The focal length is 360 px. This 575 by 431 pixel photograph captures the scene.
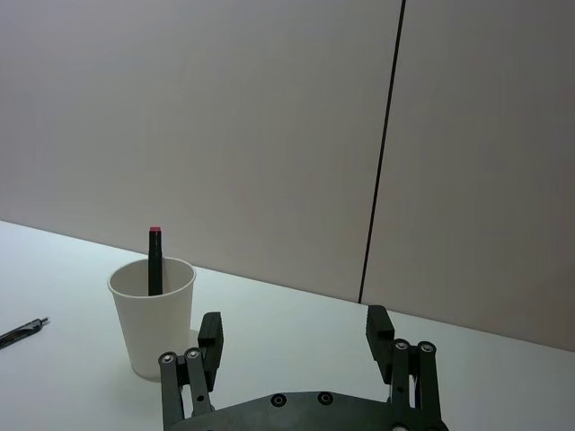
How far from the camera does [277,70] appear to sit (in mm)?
481

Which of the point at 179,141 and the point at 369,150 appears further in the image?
the point at 179,141

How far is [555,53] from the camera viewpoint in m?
0.368

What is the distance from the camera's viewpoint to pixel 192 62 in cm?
51.8

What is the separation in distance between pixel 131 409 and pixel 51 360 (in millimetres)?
134

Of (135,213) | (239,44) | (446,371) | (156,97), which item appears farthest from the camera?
(135,213)

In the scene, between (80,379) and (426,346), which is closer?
(426,346)

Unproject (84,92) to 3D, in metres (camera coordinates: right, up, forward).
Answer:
(-0.338, 0.211, 0.596)

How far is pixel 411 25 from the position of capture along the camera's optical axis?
411 mm

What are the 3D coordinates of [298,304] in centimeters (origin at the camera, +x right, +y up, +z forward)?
(2.2, -13.6, 53.9)

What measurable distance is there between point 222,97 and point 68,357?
396 millimetres

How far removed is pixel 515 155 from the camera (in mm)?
412

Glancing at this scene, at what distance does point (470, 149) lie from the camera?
429mm

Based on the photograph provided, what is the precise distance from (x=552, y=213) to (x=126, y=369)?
1.748 feet

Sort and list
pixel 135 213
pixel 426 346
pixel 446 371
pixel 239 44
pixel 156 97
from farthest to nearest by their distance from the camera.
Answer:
pixel 135 213
pixel 156 97
pixel 239 44
pixel 446 371
pixel 426 346

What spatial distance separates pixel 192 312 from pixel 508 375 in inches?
16.34

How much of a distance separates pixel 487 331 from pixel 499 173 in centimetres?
22.7

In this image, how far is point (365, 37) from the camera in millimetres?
432

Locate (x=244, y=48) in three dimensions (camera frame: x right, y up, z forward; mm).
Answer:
(-54, 231, 487)

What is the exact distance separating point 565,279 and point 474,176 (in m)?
0.170

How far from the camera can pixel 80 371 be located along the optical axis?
0.401 m

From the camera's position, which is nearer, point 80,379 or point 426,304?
point 80,379

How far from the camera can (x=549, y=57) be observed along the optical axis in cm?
37.1
